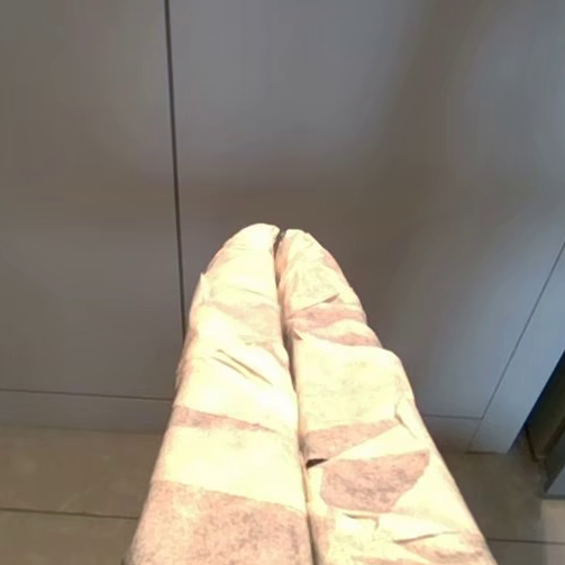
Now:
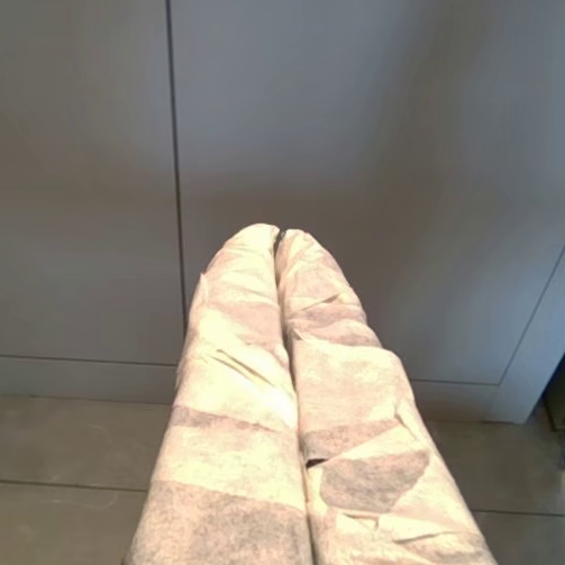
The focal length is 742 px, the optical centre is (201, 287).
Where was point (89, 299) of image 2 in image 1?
[95, 340]
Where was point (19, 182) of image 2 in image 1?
[32, 237]
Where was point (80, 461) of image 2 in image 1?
[86, 489]
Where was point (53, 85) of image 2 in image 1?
[65, 154]
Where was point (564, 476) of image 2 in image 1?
[544, 505]
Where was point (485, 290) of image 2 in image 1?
[467, 333]
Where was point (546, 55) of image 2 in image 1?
[518, 131]
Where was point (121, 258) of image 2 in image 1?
[126, 304]
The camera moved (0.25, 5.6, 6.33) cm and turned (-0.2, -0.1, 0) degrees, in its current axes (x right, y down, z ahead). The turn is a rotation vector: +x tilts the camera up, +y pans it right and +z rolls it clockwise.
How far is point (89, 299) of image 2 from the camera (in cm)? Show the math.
Match in image 1: (95, 340)
Lens distortion: small
With the camera's turn undone = (95, 340) rotated by (0.2, 0.1, 0) degrees = (96, 337)
Shift in y = 337 - 299 = 38 px
Pixels from centre = 337 - 287 = 50 px
Depth = (focal length × move down - pixels from centre × move ahead) / shift = (742 × 5.6 - 50 × 6.33) / 38 = (4155.2 - 316.5) / 38 = 3838.7 / 38 = 101.0 cm
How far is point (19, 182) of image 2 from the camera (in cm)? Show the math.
Match in image 1: (32, 237)
Lens distortion: small
With the camera's turn undone = (32, 237) rotated by (0.2, 0.1, 0) degrees = (33, 234)
Shift in y = 234 - 182 = 52 px
Pixels from centre = 234 - 287 = -53 px
Depth = (focal length × move down - pixels from centre × move ahead) / shift = (742 × 5.6 - (-53) × 6.33) / 52 = (4155.2 - (-335.49)) / 52 = 4490.69 / 52 = 86.4 cm
